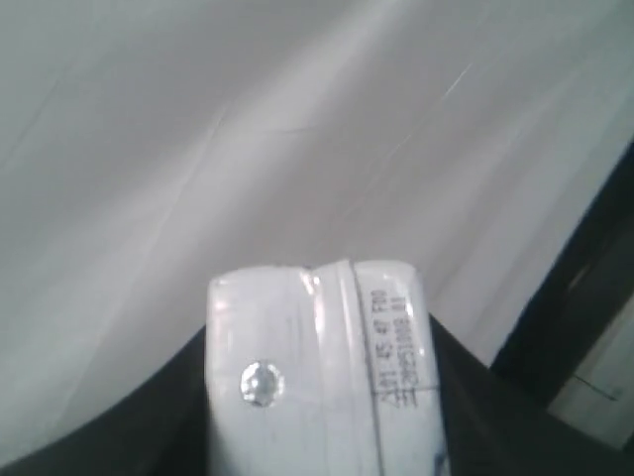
How far off is pixel (223, 90) from whoever took this picture (cm)? No need to be exact.

46

Depth-wise, which is further back, pixel (507, 246) or pixel (272, 344)?

pixel (507, 246)

Looking at this photo, what's the depth of pixel (512, 145) (cm)? No need to be exact.

66

Would pixel (72, 335) be farther from the viewpoint than pixel (242, 331)? Write 1 for yes and 0 for no.

1

the depth at pixel (162, 386) (cm)? No need to be exact.

8

So how far is pixel (512, 145) from pixel (72, 335) (cm)? No need to be exact.

57

